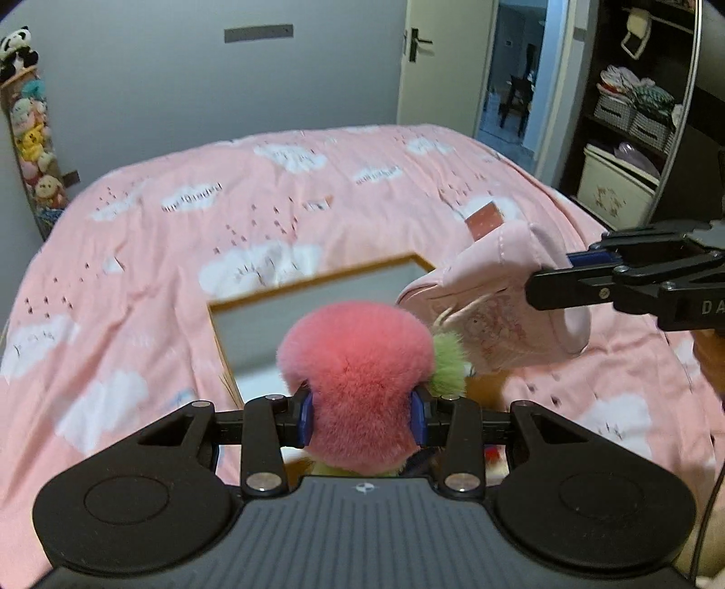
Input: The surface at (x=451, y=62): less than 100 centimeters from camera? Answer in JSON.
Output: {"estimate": false}
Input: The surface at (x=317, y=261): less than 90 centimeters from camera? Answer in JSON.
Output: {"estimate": true}
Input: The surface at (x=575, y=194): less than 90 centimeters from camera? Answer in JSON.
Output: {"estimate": false}
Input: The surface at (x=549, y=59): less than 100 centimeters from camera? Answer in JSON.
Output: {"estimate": false}
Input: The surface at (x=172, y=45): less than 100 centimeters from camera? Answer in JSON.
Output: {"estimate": false}
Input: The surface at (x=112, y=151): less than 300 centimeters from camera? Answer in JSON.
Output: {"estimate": true}
